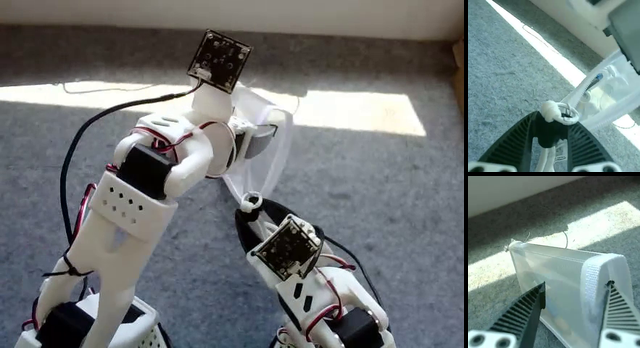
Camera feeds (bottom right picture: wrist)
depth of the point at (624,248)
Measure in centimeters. about 36.6 cm
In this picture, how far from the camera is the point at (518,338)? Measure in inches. about 3.0 in
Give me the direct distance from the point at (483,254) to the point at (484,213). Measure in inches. about 4.9 in
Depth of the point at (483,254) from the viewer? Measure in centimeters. about 36.5 cm
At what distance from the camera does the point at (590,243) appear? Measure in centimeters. about 37.3 cm
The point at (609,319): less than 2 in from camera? no
